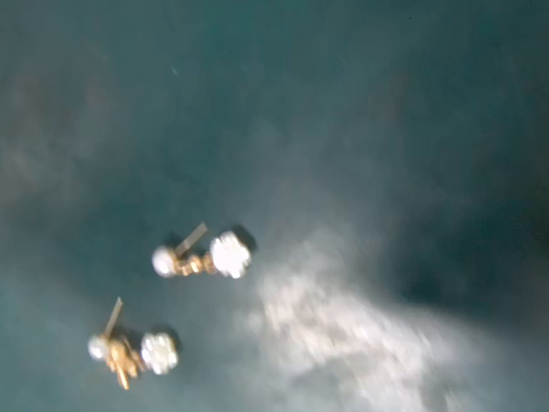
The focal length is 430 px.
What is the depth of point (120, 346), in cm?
15.2
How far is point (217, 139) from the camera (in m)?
0.13
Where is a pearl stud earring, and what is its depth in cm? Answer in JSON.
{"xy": [109, 347], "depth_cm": 15.2}
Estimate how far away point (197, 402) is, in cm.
15.4
